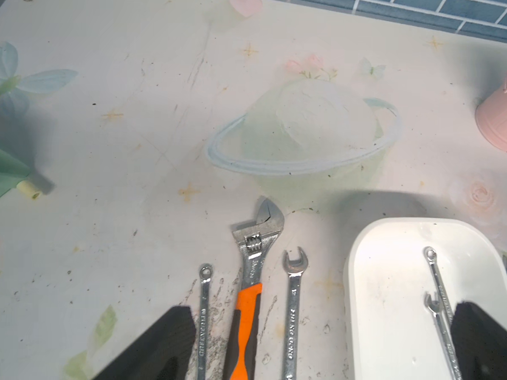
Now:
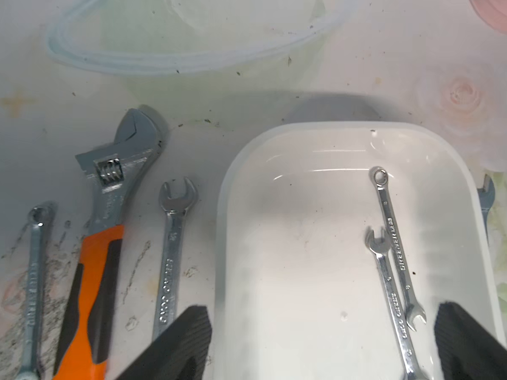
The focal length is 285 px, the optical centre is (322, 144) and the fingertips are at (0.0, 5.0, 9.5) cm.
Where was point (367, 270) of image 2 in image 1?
[427, 325]
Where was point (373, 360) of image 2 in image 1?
out of view
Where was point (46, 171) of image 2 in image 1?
[207, 241]
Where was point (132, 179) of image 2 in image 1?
[266, 249]
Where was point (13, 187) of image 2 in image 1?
[186, 252]
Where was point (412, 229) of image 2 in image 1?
[458, 294]
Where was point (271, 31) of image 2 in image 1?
[348, 147]
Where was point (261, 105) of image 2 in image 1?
[345, 199]
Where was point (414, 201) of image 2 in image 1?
[456, 273]
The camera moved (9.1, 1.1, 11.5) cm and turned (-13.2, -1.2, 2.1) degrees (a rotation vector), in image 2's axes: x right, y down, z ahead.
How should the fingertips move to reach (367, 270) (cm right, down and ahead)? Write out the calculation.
Match in image 1: (427, 325)
Lens distortion: small
Without the rotation = (427, 325) rotated by (13.2, 1.2, -2.1) degrees = (427, 241)
Shift in x = 427 - 367 = 60 px
Pixels from centre = 427 - 322 = 105 px
Depth = (focal length * move right - pixels from centre * move ahead) / shift = (285 * 9.1 - 105 * 11.5) / 60 = (2593.5 - 1207.5) / 60 = 1386 / 60 = 23.1 cm
Right of the camera ~ 3.6 cm
Down from the camera ~ 9.4 cm
From the fingertips = (right, down, depth) - fingertips = (3.6, 9.4, 23.1) - (0.0, 5.0, 9.5) = (3.6, 4.4, 13.6) cm
If I closed now, would that point be between the fingertips? no
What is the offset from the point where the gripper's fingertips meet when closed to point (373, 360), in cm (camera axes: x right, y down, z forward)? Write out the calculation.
Match in image 1: out of view, so can't triangulate
Depth by eye ~ 21.3 cm
Right of the camera ~ 3.9 cm
Down from the camera ~ 15.1 cm
From the fingertips = (right, down, depth) - fingertips = (3.9, 15.1, 21.3) - (0.0, 5.0, 9.5) = (3.9, 10.1, 11.8) cm
If I closed now, would that point be between the fingertips? no
